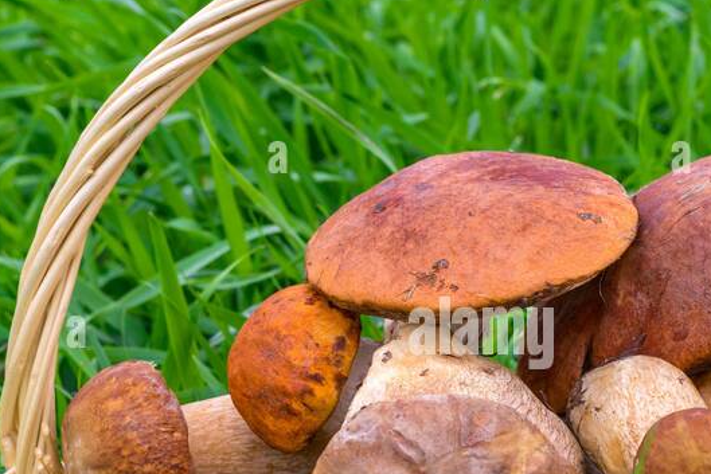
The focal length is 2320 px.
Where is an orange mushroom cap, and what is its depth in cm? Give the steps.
Position in the image: (290, 364)
Edges: (265, 443), (316, 290)
Size in the image = √((316 - 265)² + (443 - 290)²) = 161 px
Actual size ≈ 4.7 cm
Distance from the camera = focal length · actual size / size in the image = 2320 · 4.7 / 161 = 67.7 cm
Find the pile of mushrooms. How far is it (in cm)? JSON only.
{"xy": [516, 445], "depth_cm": 62.1}
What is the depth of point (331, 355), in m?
0.681
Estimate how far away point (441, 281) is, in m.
0.654
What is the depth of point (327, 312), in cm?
68.6
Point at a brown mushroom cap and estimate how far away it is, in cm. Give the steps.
Position in the image: (469, 235)
Edges: (305, 259), (633, 211)
Size in the image = √((633 - 305)² + (259 - 211)²) = 331 px
Actual size ≈ 9.5 cm
Distance from the camera = focal length · actual size / size in the image = 2320 · 9.5 / 331 = 66.6 cm
